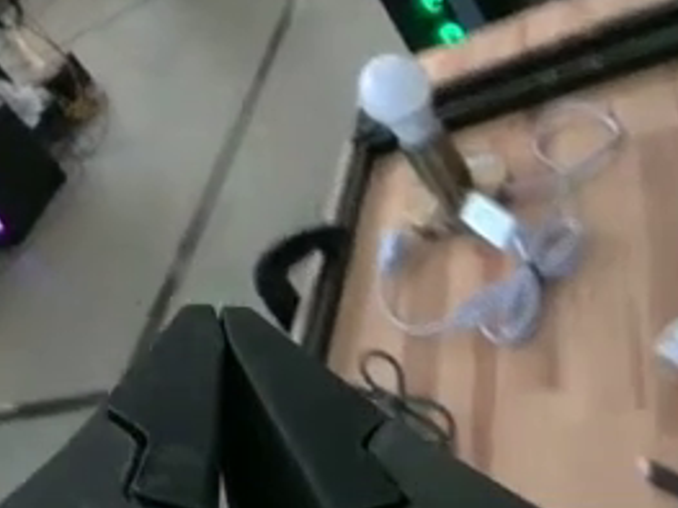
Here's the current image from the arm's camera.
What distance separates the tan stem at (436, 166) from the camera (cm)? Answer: 74.1 centimeters, roughly.
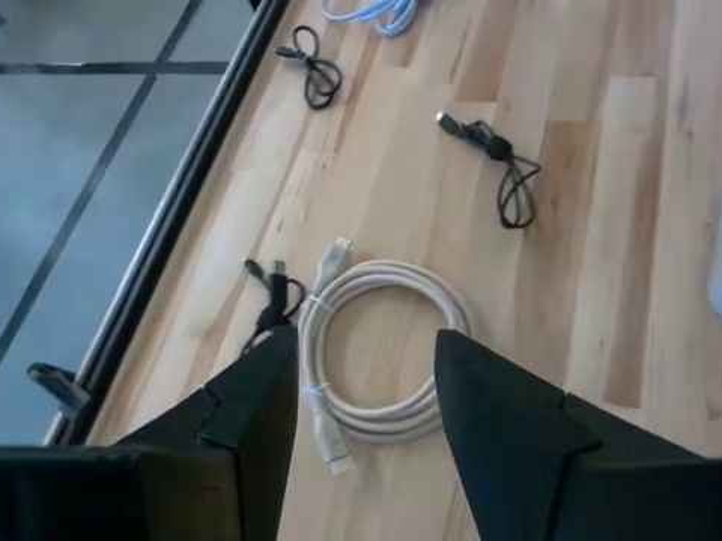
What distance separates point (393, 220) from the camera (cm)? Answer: 42.9 centimeters, roughly.
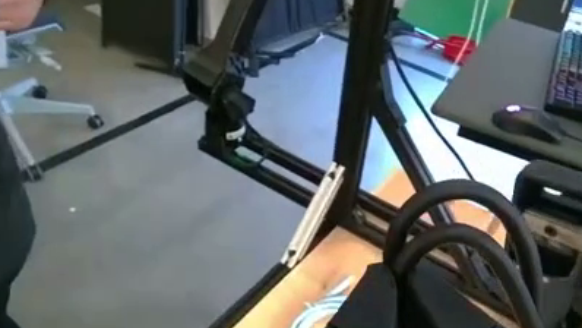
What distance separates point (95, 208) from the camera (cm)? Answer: 198.4 centimeters, roughly.
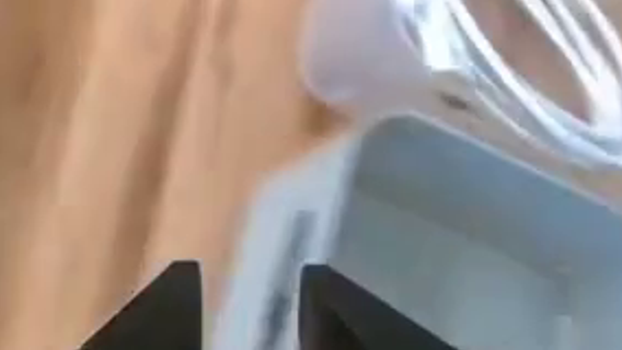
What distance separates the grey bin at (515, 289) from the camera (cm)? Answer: 36.9 centimeters, roughly.
